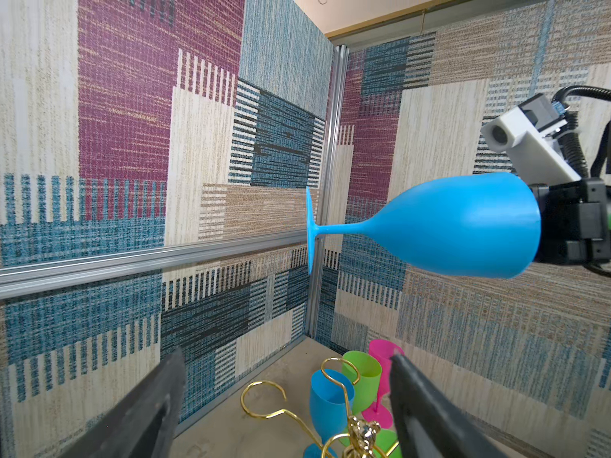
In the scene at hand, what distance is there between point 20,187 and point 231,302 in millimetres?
466

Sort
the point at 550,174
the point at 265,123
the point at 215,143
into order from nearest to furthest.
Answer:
the point at 550,174 < the point at 215,143 < the point at 265,123

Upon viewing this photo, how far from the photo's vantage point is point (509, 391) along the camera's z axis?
69.5 cm

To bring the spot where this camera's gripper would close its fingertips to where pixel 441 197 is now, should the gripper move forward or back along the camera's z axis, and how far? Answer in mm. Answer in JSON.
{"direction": "forward", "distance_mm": 115}

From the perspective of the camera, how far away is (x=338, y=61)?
0.839 m

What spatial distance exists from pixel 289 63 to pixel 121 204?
0.521 metres

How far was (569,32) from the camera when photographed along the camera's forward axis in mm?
566

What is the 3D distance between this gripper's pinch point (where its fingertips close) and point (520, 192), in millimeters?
212

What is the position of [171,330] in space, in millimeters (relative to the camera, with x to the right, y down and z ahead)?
(-291, 204, 536)

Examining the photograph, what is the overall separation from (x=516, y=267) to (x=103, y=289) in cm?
54.8

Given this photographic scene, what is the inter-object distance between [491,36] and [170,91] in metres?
0.737

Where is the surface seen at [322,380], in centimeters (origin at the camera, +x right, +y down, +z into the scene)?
(3.1, 29.2, 54.2)

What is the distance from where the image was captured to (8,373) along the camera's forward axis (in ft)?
1.098

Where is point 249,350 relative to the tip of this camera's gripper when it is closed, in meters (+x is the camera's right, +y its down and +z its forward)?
(-0.162, 0.285, 0.661)

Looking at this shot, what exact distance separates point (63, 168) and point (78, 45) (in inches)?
6.16

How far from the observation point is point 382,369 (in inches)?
24.37

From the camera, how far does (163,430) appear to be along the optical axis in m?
0.074

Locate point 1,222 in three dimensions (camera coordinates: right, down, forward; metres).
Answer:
(-0.388, -0.008, 0.296)

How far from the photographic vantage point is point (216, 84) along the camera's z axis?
49.7 centimetres

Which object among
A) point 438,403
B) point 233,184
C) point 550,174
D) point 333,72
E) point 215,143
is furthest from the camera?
point 333,72

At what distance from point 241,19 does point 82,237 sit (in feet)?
1.610

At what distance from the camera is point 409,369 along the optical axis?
9.1 cm

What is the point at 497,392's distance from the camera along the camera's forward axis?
709 mm

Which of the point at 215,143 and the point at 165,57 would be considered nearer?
the point at 165,57

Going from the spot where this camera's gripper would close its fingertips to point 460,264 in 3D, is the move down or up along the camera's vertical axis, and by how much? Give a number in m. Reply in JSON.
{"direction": "up", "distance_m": 0.023}

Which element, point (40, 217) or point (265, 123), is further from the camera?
point (265, 123)

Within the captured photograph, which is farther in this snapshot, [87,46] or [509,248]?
[87,46]
